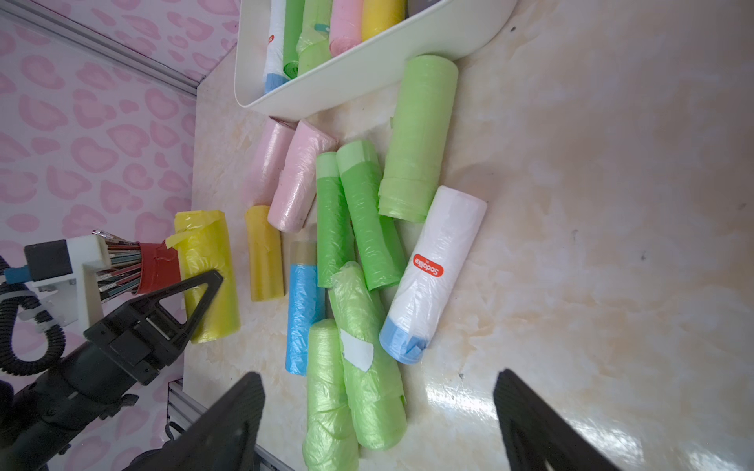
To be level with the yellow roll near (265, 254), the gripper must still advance 25.9 centimeters.
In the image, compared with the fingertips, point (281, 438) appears lower.
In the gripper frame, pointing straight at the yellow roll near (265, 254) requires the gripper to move down.
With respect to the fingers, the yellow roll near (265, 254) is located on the left.
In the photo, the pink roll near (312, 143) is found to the left of the gripper.
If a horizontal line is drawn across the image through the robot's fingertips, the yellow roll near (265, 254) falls above it.
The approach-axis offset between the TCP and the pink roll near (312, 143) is 27.2 centimeters.
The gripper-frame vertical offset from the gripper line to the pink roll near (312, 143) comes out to 3.9 centimeters up.
